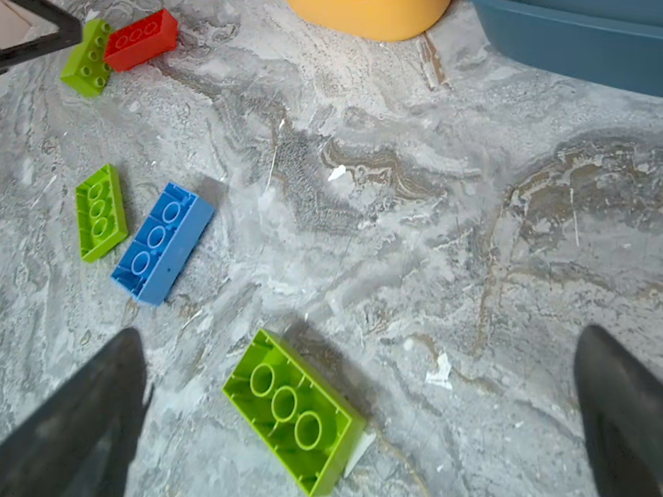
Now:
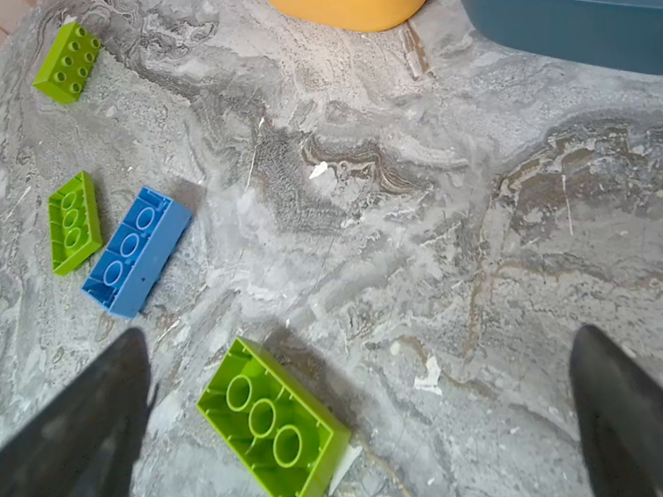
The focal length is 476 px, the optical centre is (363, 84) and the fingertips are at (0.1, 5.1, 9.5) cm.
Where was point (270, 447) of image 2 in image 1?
[291, 431]
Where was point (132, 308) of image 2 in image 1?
[158, 297]
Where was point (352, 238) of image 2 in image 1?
[368, 239]
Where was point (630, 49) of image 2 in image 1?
[638, 74]
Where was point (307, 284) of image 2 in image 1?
[325, 281]
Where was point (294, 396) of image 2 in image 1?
[315, 385]
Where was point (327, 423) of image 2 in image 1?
[345, 411]
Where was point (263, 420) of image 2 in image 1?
[285, 406]
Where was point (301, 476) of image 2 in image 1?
[319, 458]
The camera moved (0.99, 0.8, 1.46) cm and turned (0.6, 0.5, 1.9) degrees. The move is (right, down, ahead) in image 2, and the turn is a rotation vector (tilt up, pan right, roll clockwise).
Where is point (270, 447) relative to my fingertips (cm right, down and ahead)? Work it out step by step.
Match in image 1: (291, 431)
Lens distortion: small
Corrected for the turn = (291, 431) rotated by (-0.6, -0.5, -1.9) degrees = (298, 441)
Parallax in x = 298 - 270 = 28 px
Pixels from centre = 298 - 363 = -65 px
Depth = (focal length * move right - pixels from centre * move ahead) / parallax = (476 * 0.99 - (-65) * 1.46) / 28 = (471.24 - (-94.9)) / 28 = 566.14 / 28 = 20.2 cm
Right of the camera ~ -3.9 cm
Down from the camera ~ 14.4 cm
From the fingertips = (right, down, depth) - fingertips = (-3.9, 14.4, 20.2) - (0.1, 5.1, 9.5) = (-4.0, 9.3, 10.7) cm
Would the fingertips close on that exact spot? no
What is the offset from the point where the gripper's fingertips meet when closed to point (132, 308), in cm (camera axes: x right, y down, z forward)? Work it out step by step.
Match in image 1: (158, 297)
Lens distortion: small
Corrected for the turn = (158, 297) rotated by (-0.6, -0.5, -1.9) degrees = (159, 311)
Parallax in x = 159 - 132 = 27 px
Pixels from centre = 159 - 363 = -204 px
Depth = (focal length * move right - pixels from centre * move ahead) / parallax = (476 * 0.99 - (-204) * 1.46) / 27 = (471.24 - (-297.84)) / 27 = 769.08 / 27 = 28.5 cm
Right of the camera ~ -13.8 cm
Down from the camera ~ 12.5 cm
From the fingertips = (right, down, depth) - fingertips = (-13.8, 12.5, 28.5) - (0.1, 5.1, 9.5) = (-13.9, 7.4, 19.0) cm
Would the fingertips close on that exact spot? no
